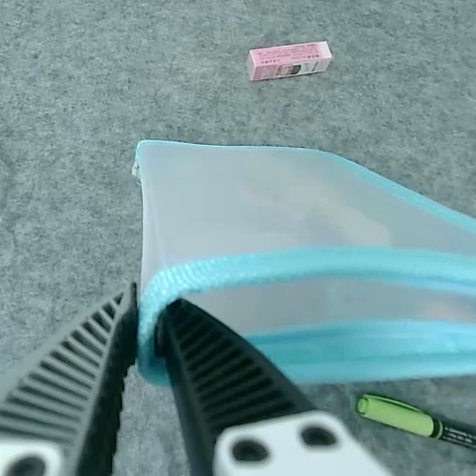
Determine the length of the pink eraser at (305, 59).
=> Approximately 57 millimeters.
How much is the width of the pink eraser at (305, 59)?
=> Approximately 21 millimeters.
Find the depth of the green highlighter at (401, 416).
=> Approximately 243 millimeters.
